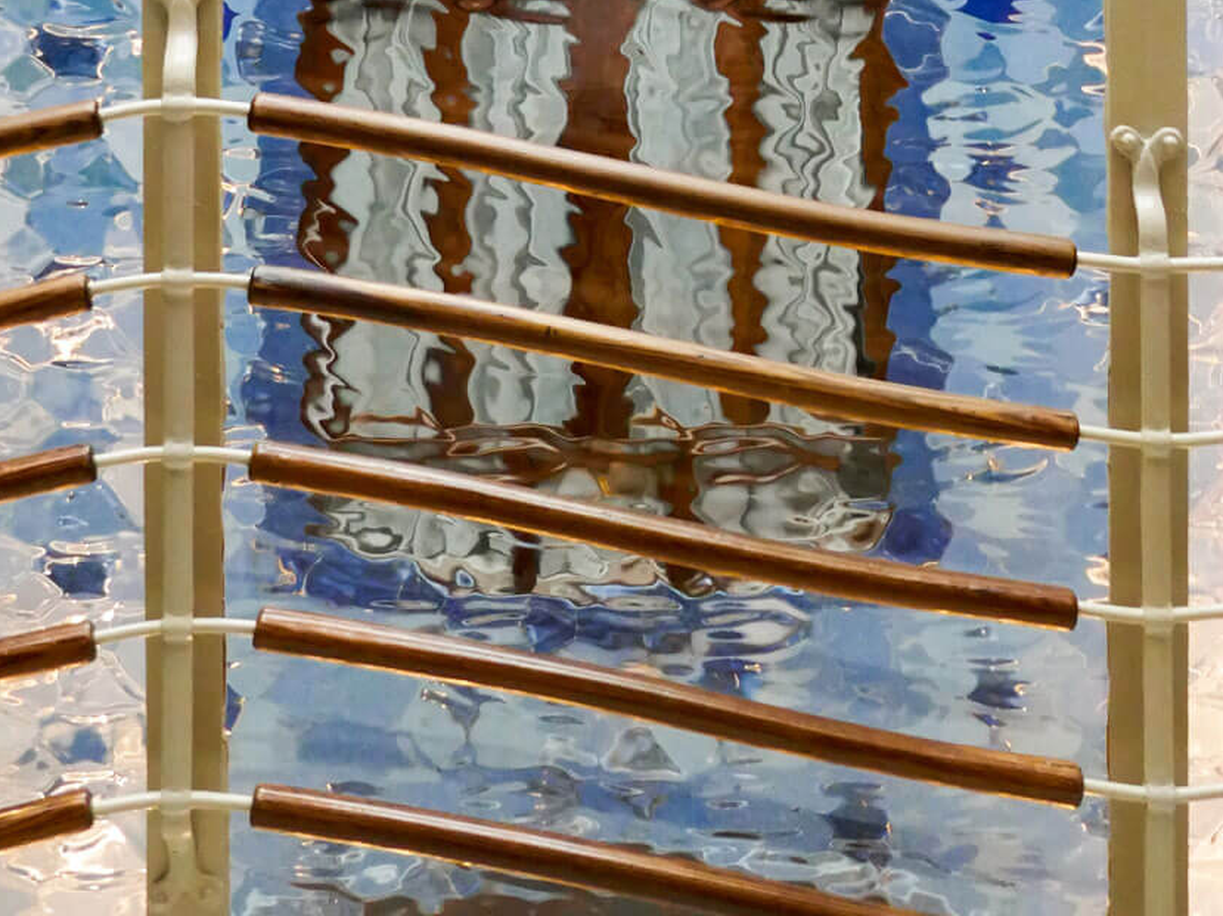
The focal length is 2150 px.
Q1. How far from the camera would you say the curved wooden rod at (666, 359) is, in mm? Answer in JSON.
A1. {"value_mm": 1852}

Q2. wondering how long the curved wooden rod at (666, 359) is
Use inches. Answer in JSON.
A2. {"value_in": 28.3}

